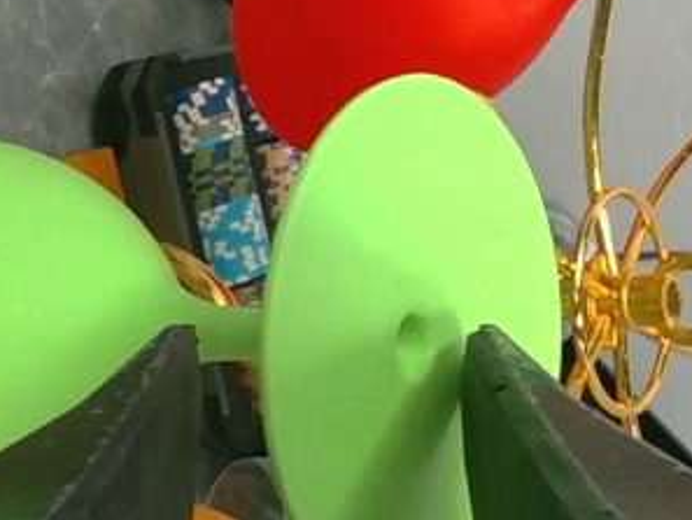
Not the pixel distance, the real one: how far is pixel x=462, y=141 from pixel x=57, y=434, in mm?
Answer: 76
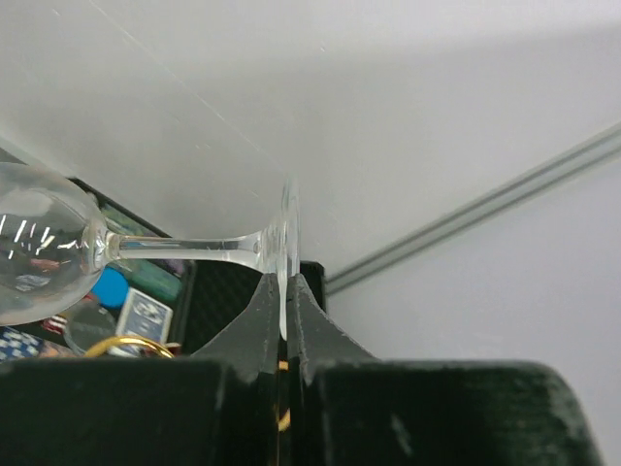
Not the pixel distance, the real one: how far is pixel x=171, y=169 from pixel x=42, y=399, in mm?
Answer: 619
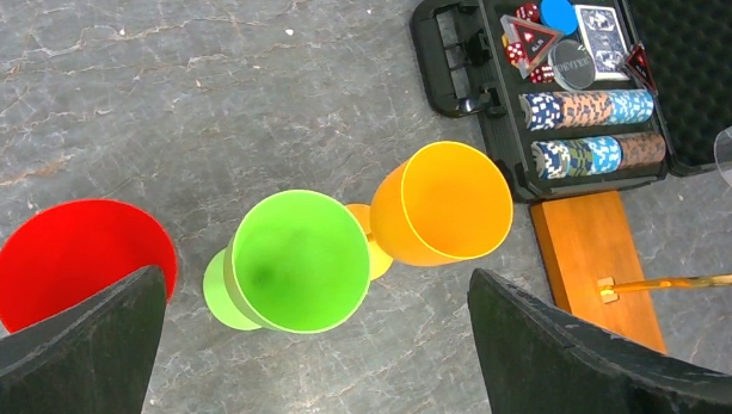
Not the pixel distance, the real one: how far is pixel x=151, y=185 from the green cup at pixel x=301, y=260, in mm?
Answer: 156
